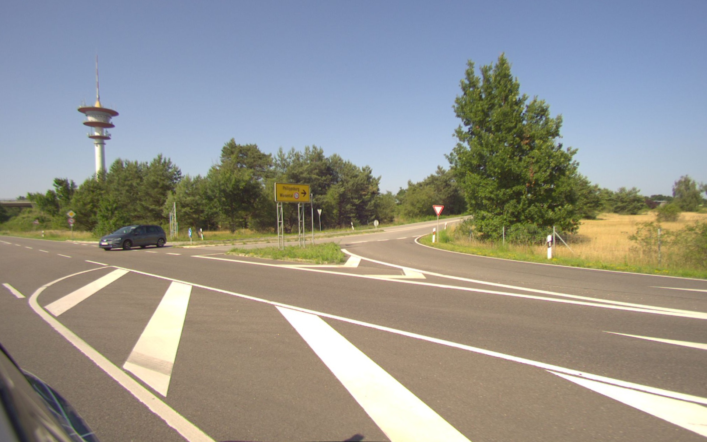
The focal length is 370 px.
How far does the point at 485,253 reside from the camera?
17.9m

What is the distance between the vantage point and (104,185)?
64.4 meters

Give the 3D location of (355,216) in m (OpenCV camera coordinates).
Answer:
(1.22, -0.47, 56.76)

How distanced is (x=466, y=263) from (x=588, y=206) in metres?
11.2

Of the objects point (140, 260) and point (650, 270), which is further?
point (140, 260)

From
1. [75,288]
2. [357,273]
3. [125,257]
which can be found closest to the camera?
[75,288]

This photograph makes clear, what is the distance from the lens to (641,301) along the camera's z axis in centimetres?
680

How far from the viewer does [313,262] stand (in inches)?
540

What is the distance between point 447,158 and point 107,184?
203ft

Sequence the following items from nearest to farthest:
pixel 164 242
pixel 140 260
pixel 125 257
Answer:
pixel 140 260 → pixel 125 257 → pixel 164 242

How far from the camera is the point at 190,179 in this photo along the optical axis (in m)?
39.0

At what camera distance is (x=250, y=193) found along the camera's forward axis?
38.5m

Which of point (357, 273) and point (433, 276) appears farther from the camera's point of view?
point (357, 273)

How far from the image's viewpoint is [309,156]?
5535 cm

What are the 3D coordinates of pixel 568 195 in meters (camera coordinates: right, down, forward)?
(12.26, -1.33, 20.44)

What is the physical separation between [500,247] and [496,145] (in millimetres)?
5221

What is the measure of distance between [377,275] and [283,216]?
33.7m

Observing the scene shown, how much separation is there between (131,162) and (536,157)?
225 feet

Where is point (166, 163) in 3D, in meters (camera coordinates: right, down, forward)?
(-28.12, -8.44, 56.90)

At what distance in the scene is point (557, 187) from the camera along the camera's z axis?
19.7 meters

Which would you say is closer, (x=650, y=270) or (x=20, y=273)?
(x=650, y=270)

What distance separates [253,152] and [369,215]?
3073cm

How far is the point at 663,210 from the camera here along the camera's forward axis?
47.8 metres
